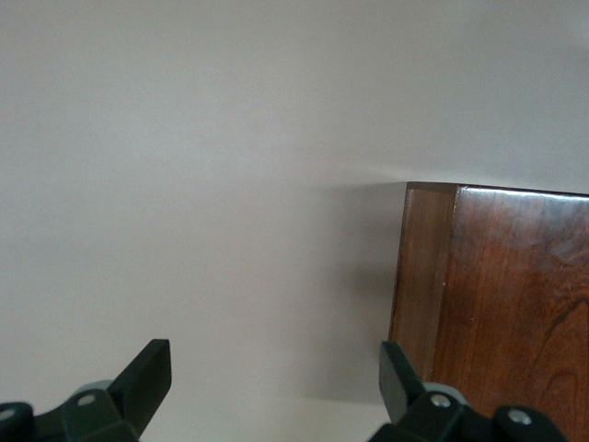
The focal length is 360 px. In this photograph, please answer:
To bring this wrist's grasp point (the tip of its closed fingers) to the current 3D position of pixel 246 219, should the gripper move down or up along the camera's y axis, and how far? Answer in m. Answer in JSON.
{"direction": "up", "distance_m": 0.072}

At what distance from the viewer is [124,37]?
0.59 m

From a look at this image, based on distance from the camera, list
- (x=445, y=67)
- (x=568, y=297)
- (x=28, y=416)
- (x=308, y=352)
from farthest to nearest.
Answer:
(x=308, y=352), (x=445, y=67), (x=568, y=297), (x=28, y=416)

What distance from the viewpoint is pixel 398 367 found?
0.13 metres

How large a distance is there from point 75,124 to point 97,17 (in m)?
0.18

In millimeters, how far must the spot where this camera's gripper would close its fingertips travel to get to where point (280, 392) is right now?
553

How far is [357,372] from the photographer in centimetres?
64.7

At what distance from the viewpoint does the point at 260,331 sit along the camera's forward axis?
25.38 inches

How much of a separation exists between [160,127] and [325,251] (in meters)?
0.35

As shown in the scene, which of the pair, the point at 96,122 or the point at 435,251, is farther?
the point at 96,122

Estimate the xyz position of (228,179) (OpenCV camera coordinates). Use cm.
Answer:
(-11.8, -7.9, 61.3)

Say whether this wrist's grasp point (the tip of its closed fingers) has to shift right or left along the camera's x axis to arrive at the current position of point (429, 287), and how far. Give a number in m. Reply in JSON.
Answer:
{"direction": "right", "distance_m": 0.179}

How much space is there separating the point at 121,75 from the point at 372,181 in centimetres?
46.0

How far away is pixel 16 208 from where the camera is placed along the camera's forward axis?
63.3 cm

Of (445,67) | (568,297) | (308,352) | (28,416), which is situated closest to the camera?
(28,416)

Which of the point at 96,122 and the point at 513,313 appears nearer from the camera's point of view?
the point at 513,313

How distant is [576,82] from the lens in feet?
1.88

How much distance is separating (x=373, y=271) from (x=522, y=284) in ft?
0.83

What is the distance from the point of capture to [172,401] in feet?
2.19

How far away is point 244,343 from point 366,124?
0.44m

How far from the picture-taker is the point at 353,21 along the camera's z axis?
22.56 inches

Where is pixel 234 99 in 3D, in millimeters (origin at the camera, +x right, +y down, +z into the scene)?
(-106, -210, 596)

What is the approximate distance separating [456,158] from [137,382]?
1.950 ft

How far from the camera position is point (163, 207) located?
624 mm

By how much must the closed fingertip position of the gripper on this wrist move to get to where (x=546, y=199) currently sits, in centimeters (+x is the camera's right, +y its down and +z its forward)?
(28.4, -9.0, 22.4)

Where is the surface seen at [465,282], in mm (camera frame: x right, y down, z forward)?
(191, 65, 404)

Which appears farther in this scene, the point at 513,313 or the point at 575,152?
the point at 575,152
